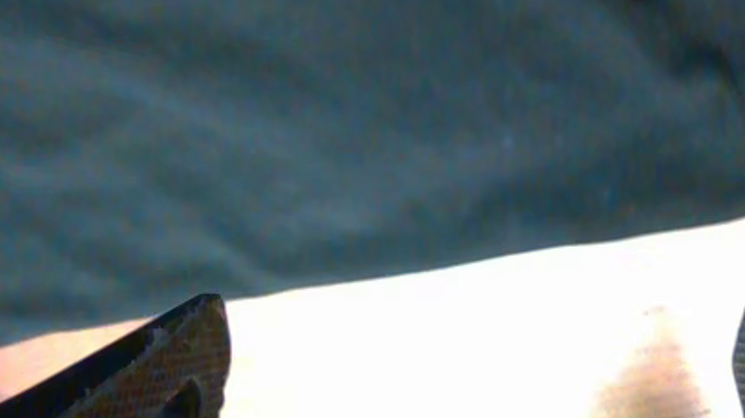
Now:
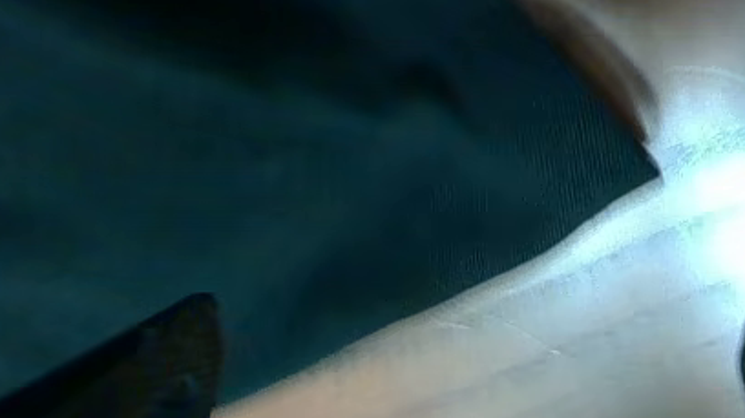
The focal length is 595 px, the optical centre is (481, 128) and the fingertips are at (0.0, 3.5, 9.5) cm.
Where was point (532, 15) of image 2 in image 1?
out of view
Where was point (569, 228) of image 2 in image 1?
out of view
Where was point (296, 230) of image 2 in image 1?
[524, 143]
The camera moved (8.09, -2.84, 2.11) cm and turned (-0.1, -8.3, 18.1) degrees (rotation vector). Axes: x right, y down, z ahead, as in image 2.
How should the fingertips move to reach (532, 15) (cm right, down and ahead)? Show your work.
Match in image 1: out of view, so can't triangulate
Estimated depth ≈ 11.8 cm
Right of the camera = (x - centre x) * depth / focal length = (532 - 481) * 11.8 / 595 = 1.0 cm
Down from the camera = (y - centre y) * depth / focal length = (15 - 128) * 11.8 / 595 = -2.2 cm
From the fingertips = (right, down, depth) - fingertips = (1.0, -2.2, 11.8) - (0.0, 3.5, 9.5) = (1.0, -5.7, 2.3) cm
Is that point where the fingertips would close? no
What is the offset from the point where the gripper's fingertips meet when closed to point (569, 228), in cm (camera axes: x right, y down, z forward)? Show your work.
Match in image 1: out of view, so can't triangulate
Estimated depth ≈ 13.9 cm
Right of the camera = (x - centre x) * depth / focal length = (569 - 481) * 13.9 / 595 = 2.1 cm
Down from the camera = (y - centre y) * depth / focal length = (228 - 128) * 13.9 / 595 = 2.3 cm
From the fingertips = (right, down, depth) - fingertips = (2.1, 2.3, 13.9) - (0.0, 3.5, 9.5) = (2.1, -1.2, 4.4) cm
Is that point where the fingertips would close? no
